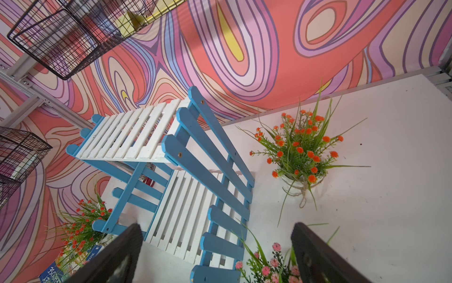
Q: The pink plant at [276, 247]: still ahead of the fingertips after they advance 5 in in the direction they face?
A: no
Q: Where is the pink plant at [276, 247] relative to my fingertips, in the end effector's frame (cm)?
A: 7.8 cm to the right, 12.6 cm down and 6.9 cm forward
